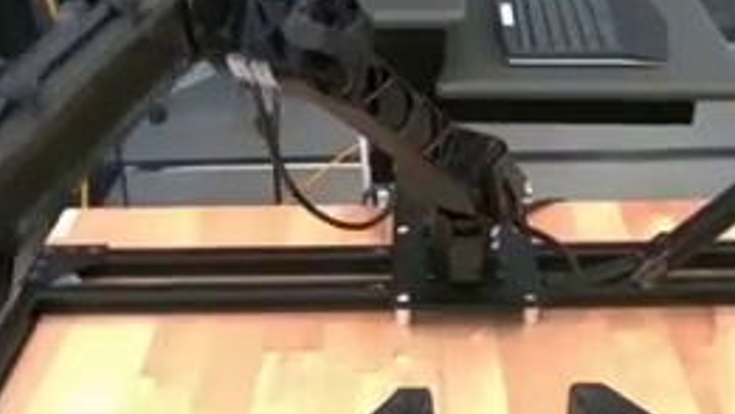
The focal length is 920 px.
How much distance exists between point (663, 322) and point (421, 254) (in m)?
0.213

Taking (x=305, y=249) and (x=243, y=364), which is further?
(x=305, y=249)

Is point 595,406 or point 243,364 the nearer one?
point 595,406

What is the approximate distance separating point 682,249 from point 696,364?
11.6cm

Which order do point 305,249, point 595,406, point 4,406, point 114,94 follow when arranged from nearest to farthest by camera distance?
1. point 595,406
2. point 114,94
3. point 4,406
4. point 305,249

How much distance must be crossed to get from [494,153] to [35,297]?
1.335 ft

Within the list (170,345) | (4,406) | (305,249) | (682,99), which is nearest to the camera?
(4,406)

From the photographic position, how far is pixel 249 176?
2.768 metres

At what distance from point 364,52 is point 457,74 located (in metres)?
0.555

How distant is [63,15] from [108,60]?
45 mm

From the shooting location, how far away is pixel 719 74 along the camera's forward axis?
1.035 metres

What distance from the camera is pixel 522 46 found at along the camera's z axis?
1077mm

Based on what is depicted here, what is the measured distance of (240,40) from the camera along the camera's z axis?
43.6 centimetres

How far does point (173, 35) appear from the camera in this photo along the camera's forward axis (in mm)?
404

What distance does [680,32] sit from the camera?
3.794 feet

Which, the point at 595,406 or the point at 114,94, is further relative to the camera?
the point at 114,94

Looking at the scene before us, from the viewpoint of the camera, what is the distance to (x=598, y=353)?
2.353 feet

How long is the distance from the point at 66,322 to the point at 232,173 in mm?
2028

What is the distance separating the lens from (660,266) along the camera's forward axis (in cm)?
77.5

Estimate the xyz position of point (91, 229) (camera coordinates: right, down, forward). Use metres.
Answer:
(-0.267, 0.023, 0.894)

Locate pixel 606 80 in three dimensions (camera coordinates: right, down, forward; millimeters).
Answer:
(270, -142, 1024)

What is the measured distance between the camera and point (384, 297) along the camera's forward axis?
0.775m

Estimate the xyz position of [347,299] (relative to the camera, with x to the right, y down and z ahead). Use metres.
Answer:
(-0.016, 0.080, 0.779)
